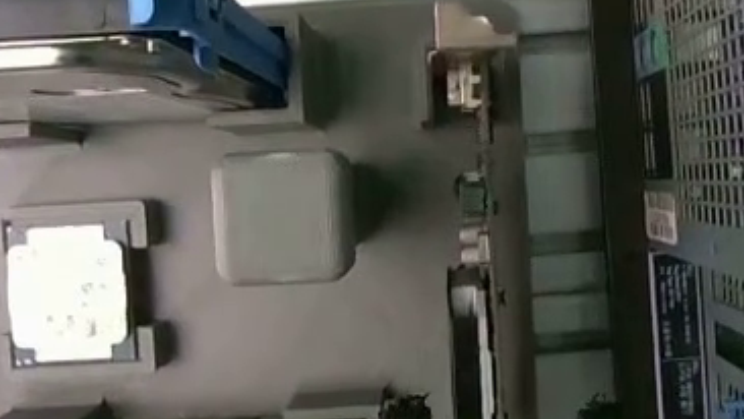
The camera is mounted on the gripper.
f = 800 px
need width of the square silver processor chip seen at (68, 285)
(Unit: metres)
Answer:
Around 0.044 metres
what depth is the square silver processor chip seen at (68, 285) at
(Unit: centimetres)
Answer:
Around 29.7 centimetres
